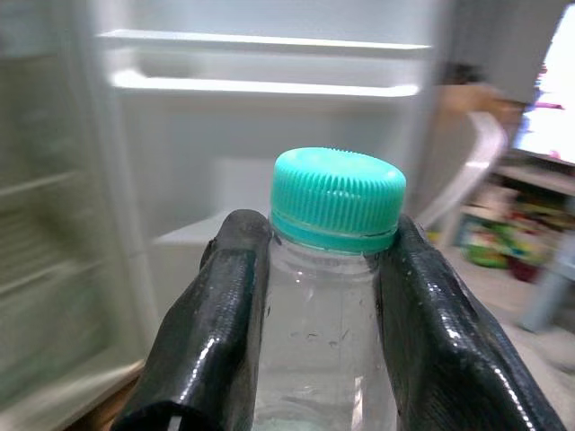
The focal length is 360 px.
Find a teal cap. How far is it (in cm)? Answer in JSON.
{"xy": [339, 198], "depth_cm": 7.3}
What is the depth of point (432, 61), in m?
0.394
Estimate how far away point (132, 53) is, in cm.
37.4
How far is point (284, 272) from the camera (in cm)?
8.4
